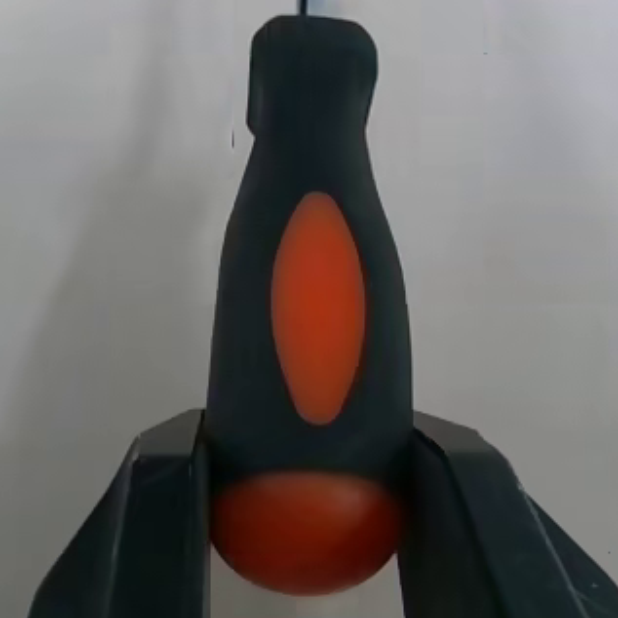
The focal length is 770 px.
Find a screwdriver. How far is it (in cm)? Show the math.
Pixel: (316, 303)
Edge pixels: (221, 262), (398, 262)
Size in pixels = 398 − 221 = 177 px
True size ≈ 2.2 cm
Distance = focal length × true size / size in pixels = 770 × 2.2 / 177 = 9.6 cm
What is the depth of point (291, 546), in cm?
8.0
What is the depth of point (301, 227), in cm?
9.3
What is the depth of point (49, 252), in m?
0.172
